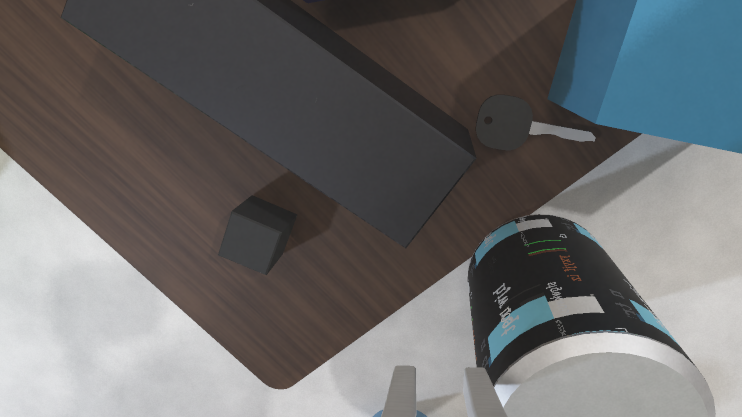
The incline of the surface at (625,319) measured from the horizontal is 90°.
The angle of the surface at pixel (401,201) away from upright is 90°.
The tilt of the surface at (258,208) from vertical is 0°.
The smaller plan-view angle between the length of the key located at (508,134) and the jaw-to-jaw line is 9°.
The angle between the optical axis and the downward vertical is 22°.
